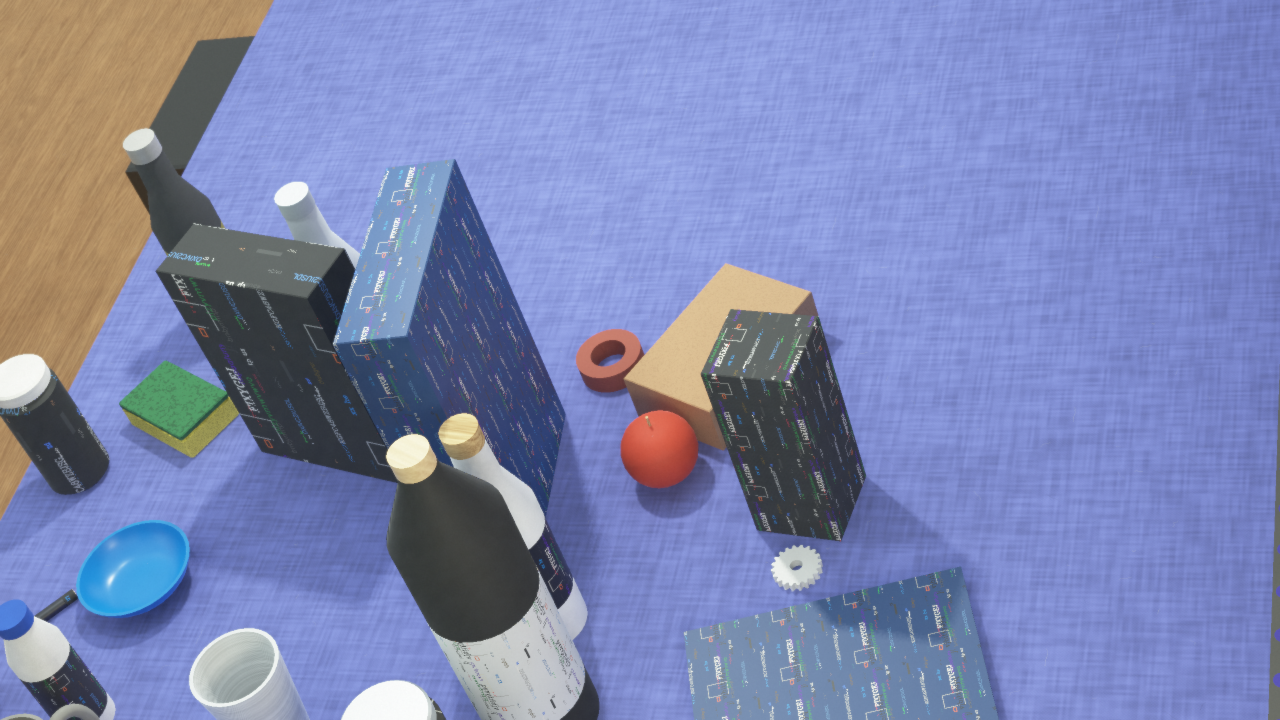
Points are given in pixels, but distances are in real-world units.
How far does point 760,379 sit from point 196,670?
1.598 feet

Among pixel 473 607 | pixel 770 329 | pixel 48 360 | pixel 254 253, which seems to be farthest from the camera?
pixel 48 360

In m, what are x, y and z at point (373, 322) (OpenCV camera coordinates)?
(-0.193, -0.027, 1.553)

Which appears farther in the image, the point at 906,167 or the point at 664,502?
the point at 906,167

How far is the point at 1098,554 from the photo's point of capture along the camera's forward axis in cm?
161.1

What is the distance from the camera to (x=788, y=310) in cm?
181.1

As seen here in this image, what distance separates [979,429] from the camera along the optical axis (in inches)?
68.05

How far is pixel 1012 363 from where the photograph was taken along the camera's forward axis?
5.802 ft

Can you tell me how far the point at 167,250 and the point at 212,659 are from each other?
48.4 centimetres

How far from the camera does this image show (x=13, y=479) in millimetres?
3311

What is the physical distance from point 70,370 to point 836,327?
6.372 feet

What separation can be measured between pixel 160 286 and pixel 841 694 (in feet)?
3.004

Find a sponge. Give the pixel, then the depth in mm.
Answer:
[179, 408], 1964 mm

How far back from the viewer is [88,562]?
186.5cm

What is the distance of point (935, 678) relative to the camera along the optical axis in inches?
61.20

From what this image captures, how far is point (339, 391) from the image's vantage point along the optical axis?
1790mm

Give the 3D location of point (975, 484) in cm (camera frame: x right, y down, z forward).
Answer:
(26.5, 9.8, 169.0)

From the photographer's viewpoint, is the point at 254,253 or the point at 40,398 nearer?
the point at 254,253
